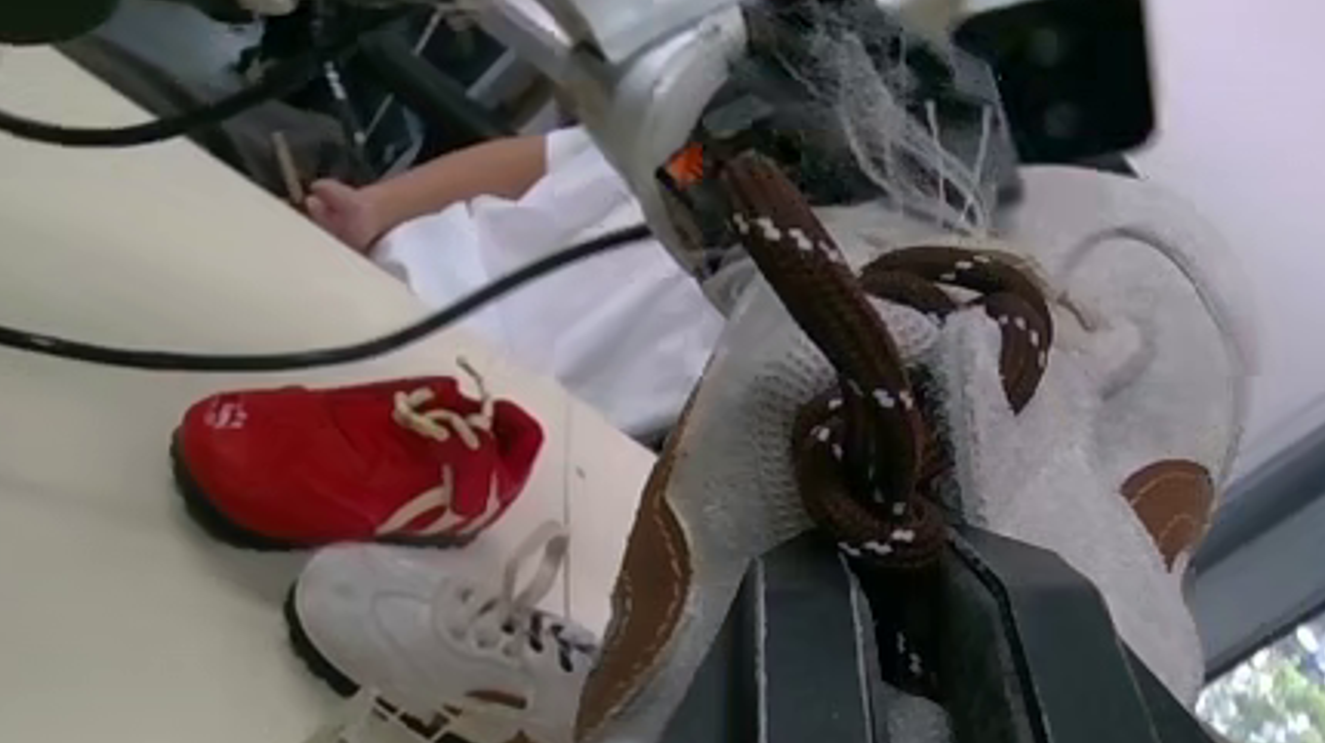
I'm about to grab the small red shoe. How wide is it?
1) 37 millimetres
2) 64 millimetres
3) 113 millimetres
2) 64 millimetres
What length does the small red shoe have?
1) 285 millimetres
2) 152 millimetres
2) 152 millimetres
At what distance from the camera does the white T-shirt appear?
1) 992 millimetres
2) 672 millimetres
1) 992 millimetres
